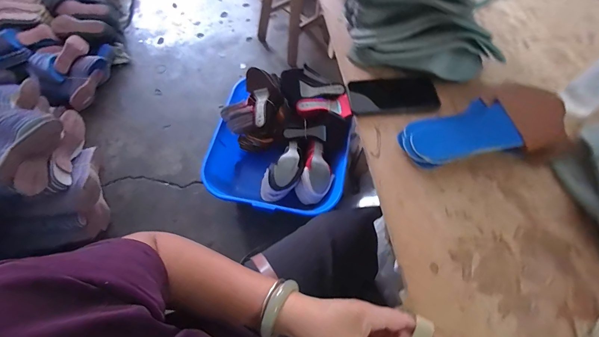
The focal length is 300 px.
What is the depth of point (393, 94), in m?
0.55
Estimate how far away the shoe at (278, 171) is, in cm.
113.6
